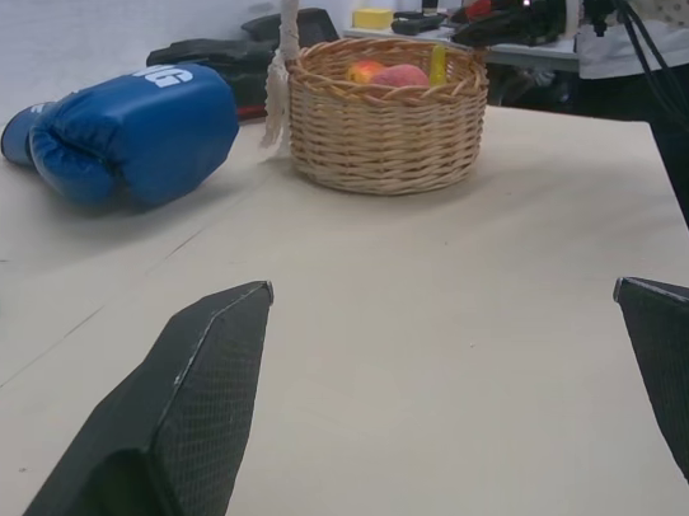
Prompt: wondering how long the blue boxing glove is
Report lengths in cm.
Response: about 16.1 cm

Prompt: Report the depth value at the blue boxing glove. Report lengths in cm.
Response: about 38.0 cm

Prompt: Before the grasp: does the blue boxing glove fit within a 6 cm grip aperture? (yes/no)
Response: no

